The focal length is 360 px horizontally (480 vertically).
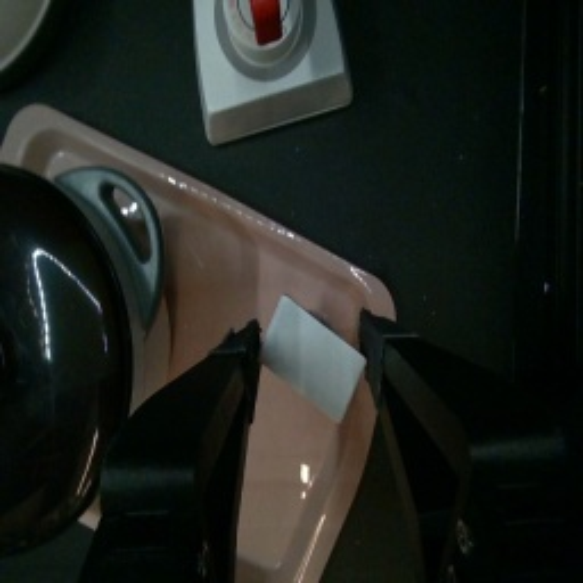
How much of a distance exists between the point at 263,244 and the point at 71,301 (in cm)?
8.1

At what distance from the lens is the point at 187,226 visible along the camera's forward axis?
0.547 feet

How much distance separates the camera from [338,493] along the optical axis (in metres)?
0.162

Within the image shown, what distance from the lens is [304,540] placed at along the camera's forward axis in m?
0.164

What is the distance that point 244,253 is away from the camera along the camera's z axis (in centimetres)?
16.5

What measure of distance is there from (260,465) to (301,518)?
0.026m

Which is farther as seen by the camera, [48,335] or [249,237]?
[249,237]

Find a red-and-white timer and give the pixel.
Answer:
[274,58]

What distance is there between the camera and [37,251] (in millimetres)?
104

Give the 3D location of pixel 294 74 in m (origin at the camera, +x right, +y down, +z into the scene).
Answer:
(0.001, -0.068, 0.150)

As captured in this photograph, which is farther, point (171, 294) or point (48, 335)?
point (171, 294)

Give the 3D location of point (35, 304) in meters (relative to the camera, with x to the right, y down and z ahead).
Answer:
(-0.075, 0.003, 0.103)

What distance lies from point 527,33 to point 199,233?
16.5 centimetres

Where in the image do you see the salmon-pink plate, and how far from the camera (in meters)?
(247, 247), 0.165 meters

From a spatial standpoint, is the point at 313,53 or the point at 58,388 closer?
the point at 58,388

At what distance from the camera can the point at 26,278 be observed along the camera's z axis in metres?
0.103

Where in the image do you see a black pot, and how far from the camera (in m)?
(60,342), 0.104 m

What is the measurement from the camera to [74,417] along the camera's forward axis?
0.104 m

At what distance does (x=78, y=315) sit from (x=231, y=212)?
73mm

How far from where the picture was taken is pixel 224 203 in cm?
16.0
